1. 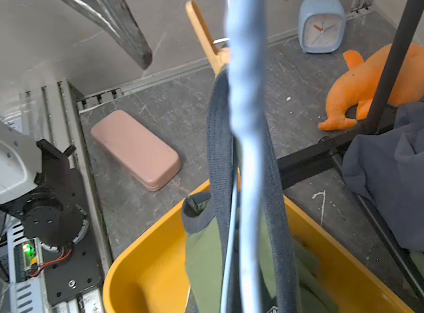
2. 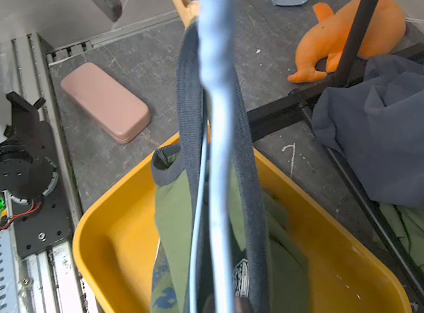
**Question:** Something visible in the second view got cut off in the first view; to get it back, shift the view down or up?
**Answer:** Down

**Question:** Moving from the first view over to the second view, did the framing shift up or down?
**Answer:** Down

